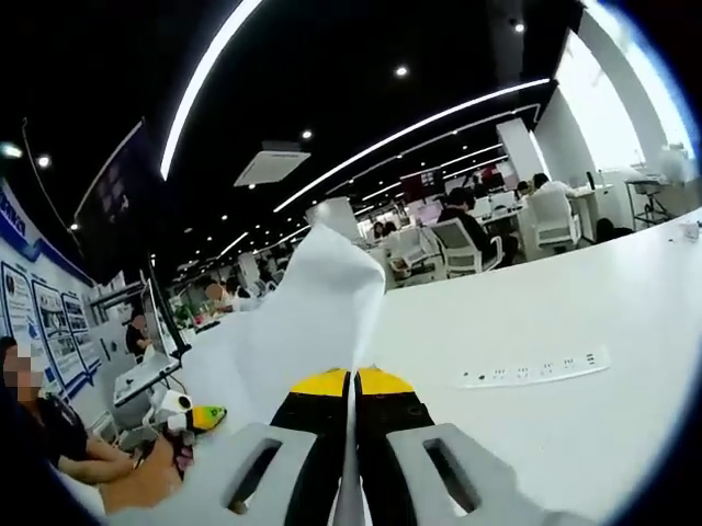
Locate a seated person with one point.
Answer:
[66, 438]

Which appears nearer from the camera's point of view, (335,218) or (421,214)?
(421,214)

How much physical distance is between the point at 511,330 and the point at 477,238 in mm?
1604

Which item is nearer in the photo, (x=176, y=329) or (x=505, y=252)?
(x=176, y=329)

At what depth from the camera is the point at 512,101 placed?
2.987 meters

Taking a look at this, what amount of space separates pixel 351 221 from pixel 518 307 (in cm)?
519.5

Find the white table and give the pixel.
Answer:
(548,329)

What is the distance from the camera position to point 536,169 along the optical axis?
3.624 metres

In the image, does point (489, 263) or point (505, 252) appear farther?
point (505, 252)

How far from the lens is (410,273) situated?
389.6cm

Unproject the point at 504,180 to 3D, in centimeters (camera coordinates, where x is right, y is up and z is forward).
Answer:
(373.5, 210.7, 445.8)

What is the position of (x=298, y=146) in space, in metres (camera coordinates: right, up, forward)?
(-0.776, 1.783, 3.036)

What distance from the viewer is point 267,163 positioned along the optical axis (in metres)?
2.876

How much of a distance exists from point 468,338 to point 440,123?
5.088 meters

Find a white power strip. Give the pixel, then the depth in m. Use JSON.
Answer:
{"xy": [534, 367], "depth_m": 0.254}

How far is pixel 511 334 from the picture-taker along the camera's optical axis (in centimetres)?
36.9

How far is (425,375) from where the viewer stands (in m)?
0.384

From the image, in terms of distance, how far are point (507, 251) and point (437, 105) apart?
2.998 meters

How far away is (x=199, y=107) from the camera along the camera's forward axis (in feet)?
5.337

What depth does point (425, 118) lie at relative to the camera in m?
3.067
